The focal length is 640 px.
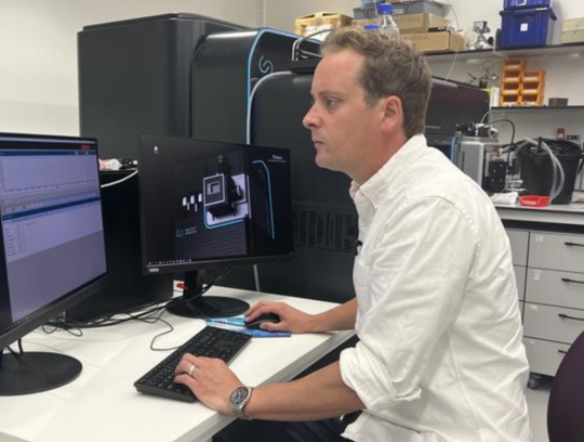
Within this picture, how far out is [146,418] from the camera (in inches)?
41.5

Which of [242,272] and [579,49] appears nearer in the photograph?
[242,272]

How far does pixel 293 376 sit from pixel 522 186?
8.68 feet

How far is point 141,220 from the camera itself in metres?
1.56

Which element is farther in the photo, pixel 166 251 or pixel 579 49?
pixel 579 49

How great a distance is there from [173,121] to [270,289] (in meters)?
0.65

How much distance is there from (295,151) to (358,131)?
74 centimetres

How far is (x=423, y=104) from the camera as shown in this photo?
1312 millimetres

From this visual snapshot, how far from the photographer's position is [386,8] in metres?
3.54

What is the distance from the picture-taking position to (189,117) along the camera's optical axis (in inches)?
86.1

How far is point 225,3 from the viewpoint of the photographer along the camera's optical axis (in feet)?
17.9

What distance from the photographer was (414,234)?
3.56 feet

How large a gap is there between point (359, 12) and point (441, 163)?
390 centimetres

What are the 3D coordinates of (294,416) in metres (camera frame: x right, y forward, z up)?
(0.00, 1.14, -0.35)

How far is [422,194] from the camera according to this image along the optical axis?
43.8 inches

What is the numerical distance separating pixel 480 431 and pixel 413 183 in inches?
17.8

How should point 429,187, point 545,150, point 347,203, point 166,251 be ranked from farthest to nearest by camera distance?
point 545,150
point 347,203
point 166,251
point 429,187

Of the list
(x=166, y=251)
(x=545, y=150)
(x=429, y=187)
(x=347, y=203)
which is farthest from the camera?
(x=545, y=150)

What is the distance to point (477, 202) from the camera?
3.78 feet

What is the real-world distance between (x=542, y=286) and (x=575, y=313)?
0.19 m

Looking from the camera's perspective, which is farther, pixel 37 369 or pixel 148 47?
pixel 148 47

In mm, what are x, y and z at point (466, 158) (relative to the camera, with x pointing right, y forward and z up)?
(623, 2331, 222)

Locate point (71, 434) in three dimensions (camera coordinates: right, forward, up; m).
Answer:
(-0.35, 0.98, -0.34)
